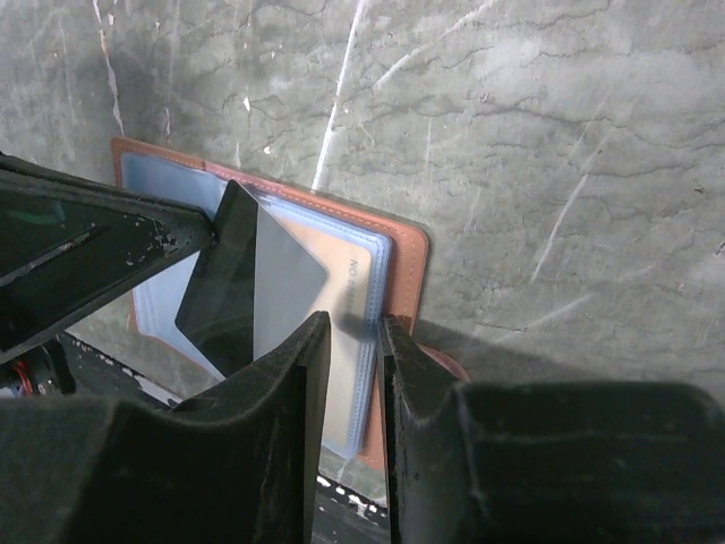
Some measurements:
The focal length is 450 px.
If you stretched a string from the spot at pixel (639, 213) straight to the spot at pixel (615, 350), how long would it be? roughly 3.7 cm
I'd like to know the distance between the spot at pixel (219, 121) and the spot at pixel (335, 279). roughly 7.7 cm
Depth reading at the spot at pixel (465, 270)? roughly 13.4 cm
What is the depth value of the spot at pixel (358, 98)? roughly 13.4 cm
